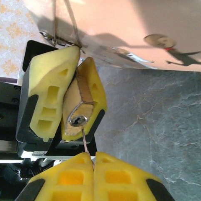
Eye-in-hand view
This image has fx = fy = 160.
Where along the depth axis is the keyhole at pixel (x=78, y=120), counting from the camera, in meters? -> 0.098 m
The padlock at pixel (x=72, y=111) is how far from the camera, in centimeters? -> 9.1 cm
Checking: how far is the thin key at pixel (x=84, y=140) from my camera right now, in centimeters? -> 12.0 cm
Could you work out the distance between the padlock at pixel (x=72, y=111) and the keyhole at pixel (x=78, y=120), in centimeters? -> 1.0 cm
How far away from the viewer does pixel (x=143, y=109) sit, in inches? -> 7.4 in
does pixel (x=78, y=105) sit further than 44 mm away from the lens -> yep
